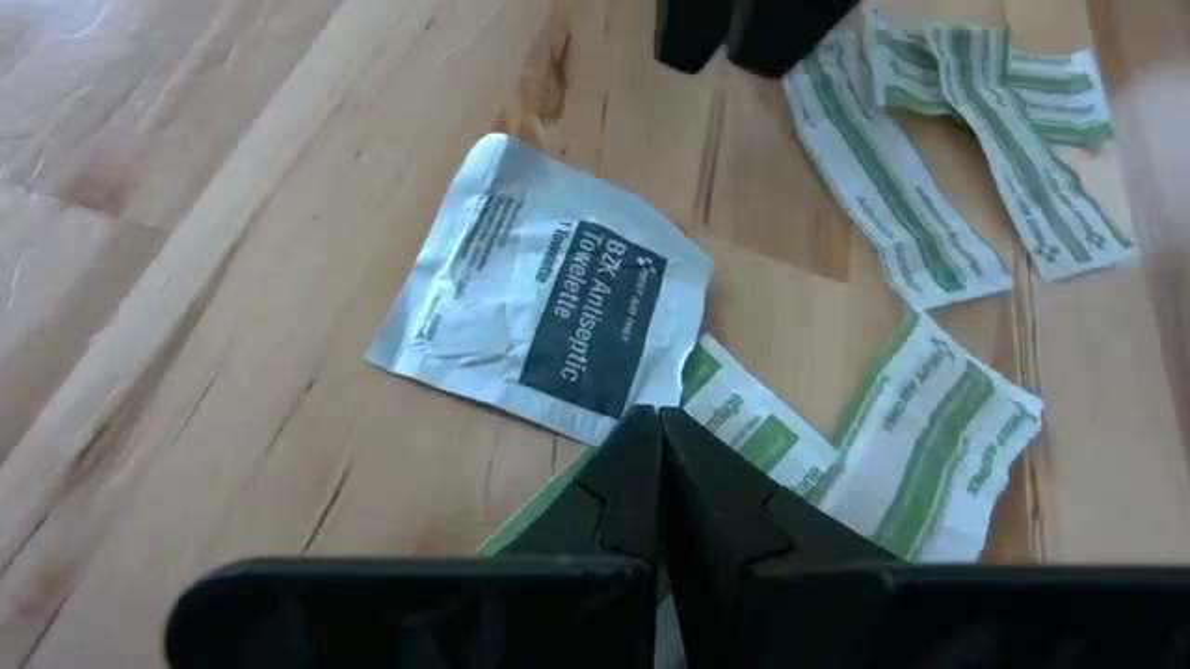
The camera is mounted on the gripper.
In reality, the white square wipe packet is 5.4 centimeters wide.
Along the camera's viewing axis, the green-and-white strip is 11.9 centimeters out.
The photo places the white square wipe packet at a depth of 11.3 centimeters.
